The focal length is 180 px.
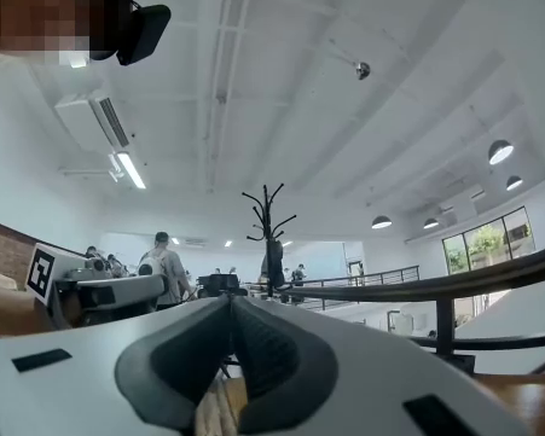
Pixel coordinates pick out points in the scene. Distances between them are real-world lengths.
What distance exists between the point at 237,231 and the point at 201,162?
2.216 meters

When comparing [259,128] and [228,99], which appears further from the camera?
[259,128]

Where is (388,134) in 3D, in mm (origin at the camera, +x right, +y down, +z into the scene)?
(2806, -1881, 3905)

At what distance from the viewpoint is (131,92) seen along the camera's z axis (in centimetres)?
186.5

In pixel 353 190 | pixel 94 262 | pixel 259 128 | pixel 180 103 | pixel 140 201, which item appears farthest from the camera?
pixel 353 190

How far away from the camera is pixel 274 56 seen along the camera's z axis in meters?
2.115

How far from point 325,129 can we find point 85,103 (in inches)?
165.44

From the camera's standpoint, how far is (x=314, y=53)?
7.085 ft

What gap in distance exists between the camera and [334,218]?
6173mm

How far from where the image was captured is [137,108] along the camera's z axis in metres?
2.141

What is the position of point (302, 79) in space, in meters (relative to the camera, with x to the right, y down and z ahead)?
(0.583, -2.198, 2.542)

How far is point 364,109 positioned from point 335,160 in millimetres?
1485

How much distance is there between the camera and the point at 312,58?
2.232m

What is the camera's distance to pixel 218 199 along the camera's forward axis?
4972mm

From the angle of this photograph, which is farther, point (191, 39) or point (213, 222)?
point (213, 222)

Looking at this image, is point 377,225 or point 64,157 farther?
point 377,225

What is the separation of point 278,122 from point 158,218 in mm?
3872

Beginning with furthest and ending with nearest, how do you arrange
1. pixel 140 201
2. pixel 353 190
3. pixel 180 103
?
pixel 353 190, pixel 140 201, pixel 180 103

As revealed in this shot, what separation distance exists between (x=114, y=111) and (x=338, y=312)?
24.920 ft

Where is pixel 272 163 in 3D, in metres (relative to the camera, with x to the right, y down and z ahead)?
(0.028, -1.333, 4.425)

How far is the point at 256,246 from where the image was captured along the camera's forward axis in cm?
551.3

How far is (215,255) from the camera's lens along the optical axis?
507.2 centimetres

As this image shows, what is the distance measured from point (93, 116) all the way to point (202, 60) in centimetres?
163.9
